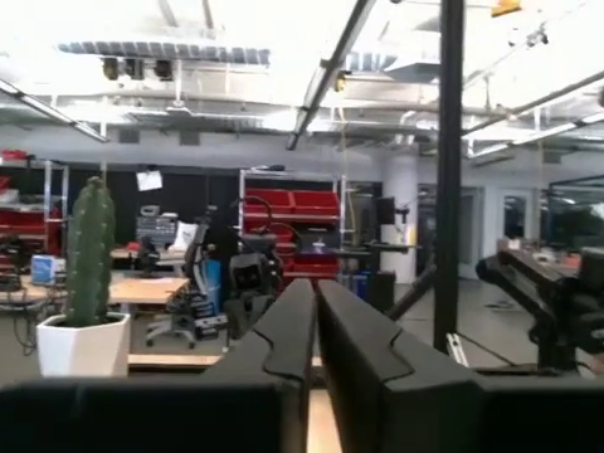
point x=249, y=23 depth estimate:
12 feet
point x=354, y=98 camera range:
15 feet
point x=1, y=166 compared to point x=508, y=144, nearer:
Point x=1, y=166
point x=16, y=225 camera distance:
14 feet
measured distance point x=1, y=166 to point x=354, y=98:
13 feet
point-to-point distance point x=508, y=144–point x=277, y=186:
10 feet
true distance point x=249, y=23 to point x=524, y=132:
12 feet
